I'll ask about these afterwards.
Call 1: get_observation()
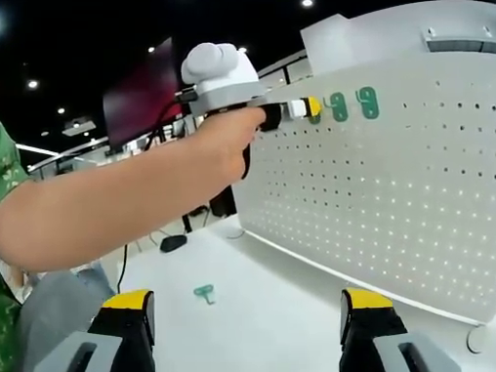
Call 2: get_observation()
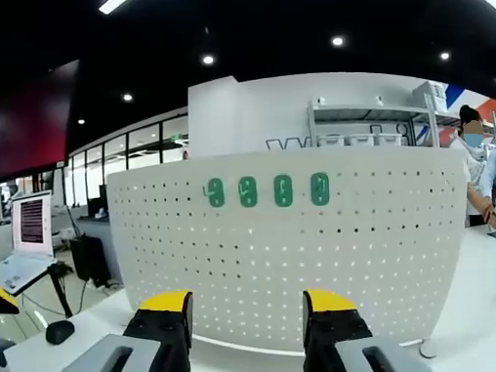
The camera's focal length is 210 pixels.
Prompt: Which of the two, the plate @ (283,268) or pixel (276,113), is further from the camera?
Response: pixel (276,113)

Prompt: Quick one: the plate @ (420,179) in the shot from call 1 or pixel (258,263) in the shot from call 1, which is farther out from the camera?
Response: pixel (258,263) in the shot from call 1

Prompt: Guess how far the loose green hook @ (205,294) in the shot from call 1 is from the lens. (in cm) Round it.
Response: 39 centimeters

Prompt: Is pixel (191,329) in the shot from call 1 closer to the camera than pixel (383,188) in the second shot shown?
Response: no

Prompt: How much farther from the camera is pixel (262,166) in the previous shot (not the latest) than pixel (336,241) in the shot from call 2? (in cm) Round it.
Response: 21 centimeters

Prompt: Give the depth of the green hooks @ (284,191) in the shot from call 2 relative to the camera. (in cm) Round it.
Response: 28 centimeters

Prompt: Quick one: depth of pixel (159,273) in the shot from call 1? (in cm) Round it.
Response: 49 centimeters

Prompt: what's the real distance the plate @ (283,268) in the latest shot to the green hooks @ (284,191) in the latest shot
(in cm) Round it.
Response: 12 centimeters

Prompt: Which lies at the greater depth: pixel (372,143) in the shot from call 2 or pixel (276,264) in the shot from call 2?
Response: pixel (372,143) in the shot from call 2

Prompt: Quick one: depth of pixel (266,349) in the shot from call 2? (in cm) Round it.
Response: 31 centimeters

